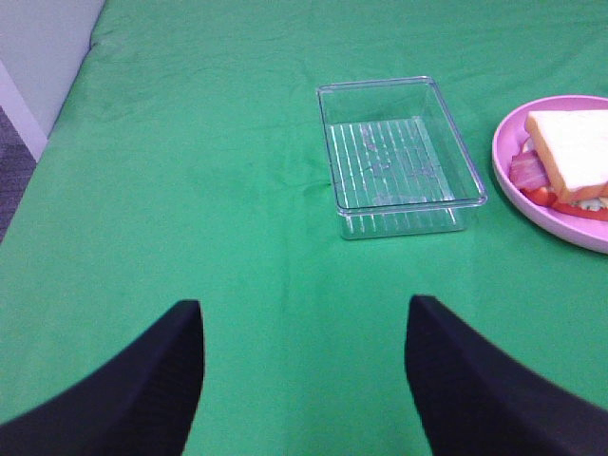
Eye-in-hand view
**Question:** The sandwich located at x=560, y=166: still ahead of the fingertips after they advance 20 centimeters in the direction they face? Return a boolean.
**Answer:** true

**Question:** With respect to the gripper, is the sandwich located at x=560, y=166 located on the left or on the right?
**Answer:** right

